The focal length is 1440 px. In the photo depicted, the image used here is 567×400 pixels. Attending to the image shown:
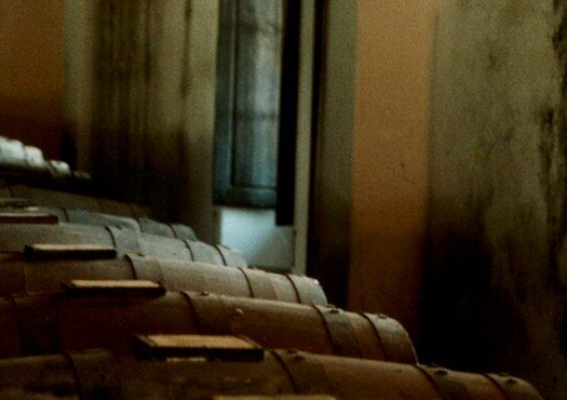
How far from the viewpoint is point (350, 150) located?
6831 mm

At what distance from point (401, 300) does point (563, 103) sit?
1439 millimetres

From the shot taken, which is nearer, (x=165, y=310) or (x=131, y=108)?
(x=165, y=310)

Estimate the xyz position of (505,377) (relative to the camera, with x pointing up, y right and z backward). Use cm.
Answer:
(-46, 57, -366)

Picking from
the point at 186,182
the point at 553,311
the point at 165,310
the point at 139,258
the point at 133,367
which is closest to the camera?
the point at 133,367

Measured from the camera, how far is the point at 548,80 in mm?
6227

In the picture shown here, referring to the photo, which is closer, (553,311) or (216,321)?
(216,321)

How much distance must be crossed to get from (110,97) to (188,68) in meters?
2.30

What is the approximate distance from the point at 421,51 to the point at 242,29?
260cm

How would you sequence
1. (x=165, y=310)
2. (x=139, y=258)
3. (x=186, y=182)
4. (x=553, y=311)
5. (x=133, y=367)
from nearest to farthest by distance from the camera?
1. (x=133, y=367)
2. (x=165, y=310)
3. (x=139, y=258)
4. (x=553, y=311)
5. (x=186, y=182)

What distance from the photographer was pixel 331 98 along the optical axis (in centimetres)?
700

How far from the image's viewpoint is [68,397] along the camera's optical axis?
3072mm

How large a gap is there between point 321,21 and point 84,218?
1.65 meters

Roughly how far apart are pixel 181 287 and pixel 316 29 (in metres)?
2.63

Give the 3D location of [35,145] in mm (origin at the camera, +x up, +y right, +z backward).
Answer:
(674, -3073, -18206)

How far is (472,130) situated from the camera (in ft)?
22.1

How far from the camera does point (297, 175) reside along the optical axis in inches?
307

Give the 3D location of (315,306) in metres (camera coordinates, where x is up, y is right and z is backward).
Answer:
(-0.33, 0.10, -4.47)

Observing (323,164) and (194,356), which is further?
(323,164)

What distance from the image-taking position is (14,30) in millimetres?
18130

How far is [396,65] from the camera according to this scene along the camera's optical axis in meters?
6.93

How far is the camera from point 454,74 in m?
6.89

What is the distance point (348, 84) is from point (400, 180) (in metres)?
0.53
